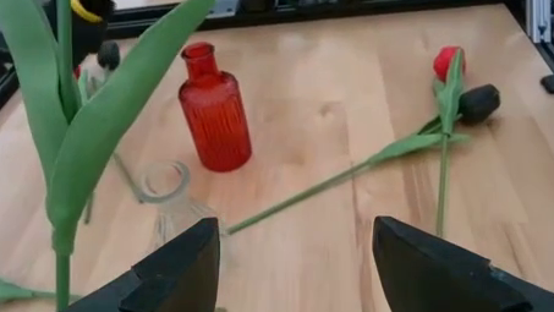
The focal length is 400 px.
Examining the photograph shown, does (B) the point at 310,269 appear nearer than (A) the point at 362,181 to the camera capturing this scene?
Yes

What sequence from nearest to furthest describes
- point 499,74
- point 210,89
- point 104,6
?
point 210,89 < point 104,6 < point 499,74

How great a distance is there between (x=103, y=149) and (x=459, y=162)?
0.349m

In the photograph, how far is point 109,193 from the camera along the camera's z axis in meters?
0.412

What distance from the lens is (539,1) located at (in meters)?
0.514

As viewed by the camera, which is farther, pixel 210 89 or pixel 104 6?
pixel 104 6

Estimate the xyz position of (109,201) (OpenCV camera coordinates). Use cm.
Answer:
(-17.6, 4.7, 40.5)

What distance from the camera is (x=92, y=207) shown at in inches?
15.78

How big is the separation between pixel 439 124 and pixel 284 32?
11.67 inches

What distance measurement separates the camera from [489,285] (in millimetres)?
68

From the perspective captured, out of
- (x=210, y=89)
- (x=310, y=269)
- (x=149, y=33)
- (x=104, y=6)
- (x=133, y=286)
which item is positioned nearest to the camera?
(x=133, y=286)

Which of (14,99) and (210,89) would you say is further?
(14,99)

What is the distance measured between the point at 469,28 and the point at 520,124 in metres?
0.197

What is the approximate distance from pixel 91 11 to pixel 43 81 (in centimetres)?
31.7

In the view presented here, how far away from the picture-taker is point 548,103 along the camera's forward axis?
16.96 inches

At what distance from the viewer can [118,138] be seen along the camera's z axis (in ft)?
0.413

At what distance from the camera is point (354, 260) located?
327mm

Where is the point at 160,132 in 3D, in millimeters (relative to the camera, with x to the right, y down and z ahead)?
(-141, -28, 475)

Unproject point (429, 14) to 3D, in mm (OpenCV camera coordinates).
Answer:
(221, -205, 592)

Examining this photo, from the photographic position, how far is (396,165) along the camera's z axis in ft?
1.292

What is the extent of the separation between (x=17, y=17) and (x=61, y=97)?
0.090 feet

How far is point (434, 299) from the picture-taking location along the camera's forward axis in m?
0.075

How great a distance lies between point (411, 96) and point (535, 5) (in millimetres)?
210
